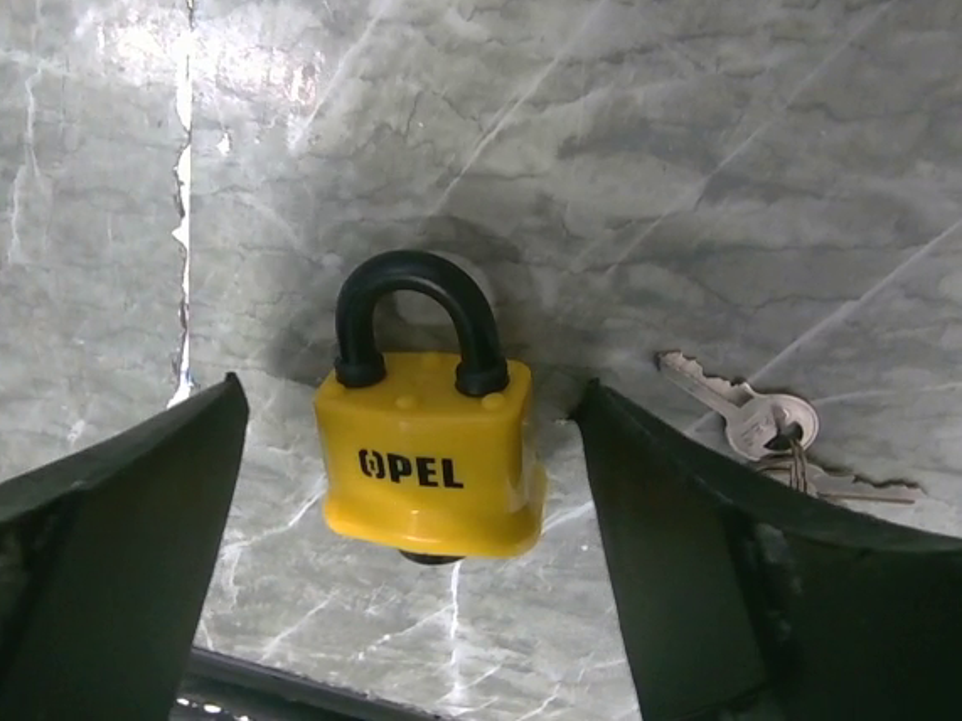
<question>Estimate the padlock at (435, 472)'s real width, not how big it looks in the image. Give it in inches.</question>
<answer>1.7 inches</answer>
